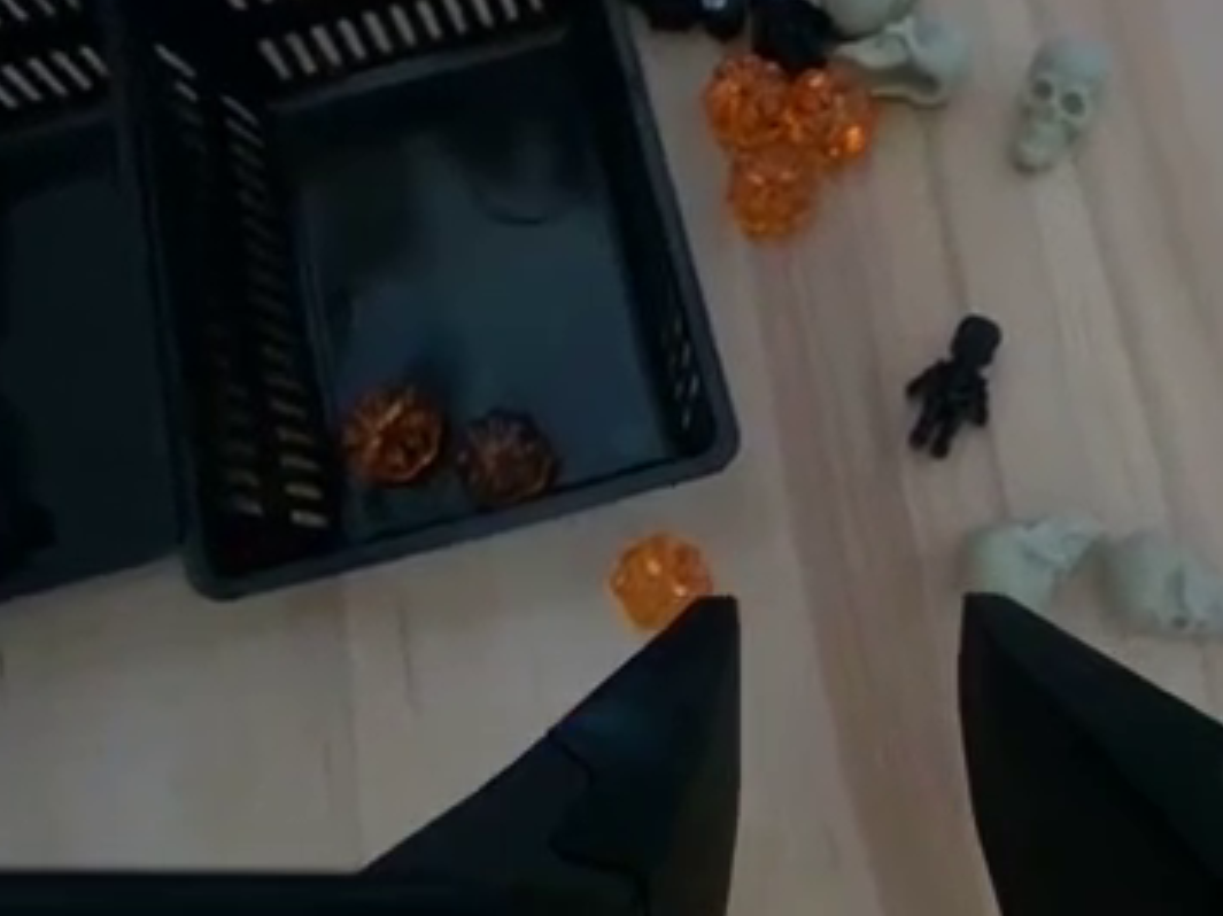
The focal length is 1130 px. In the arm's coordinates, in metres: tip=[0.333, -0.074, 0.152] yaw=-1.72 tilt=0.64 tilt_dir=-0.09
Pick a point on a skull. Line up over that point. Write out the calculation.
Skull: pixel (1066, 80)
Where the gripper would land: (810, 722)
Gap right in the picture ≈ 0.066 m
Gap up in the picture ≈ 0.154 m
Picture right, in the arm's axes = (cos(yaw), sin(yaw)) = (cos(-1.72), sin(-1.72)) = (-0.149, -0.989)
Picture up, in the arm's axes = (-sin(yaw), cos(yaw)) = (0.989, -0.149)
Move = gap right * picture right + gap up * picture up = 0.066 * (-0.149, -0.989) + 0.154 * (0.989, -0.149) = (0.142, -0.088) m
New position = tip + move = (0.333, -0.074) + (0.142, -0.088) = (0.475, -0.162) m
Distance to move = sqrt(0.142^2 + (-0.088)^2) = 0.167 m
Already lined up (within 0.02 m)? 0.167 >= 0.02, so no
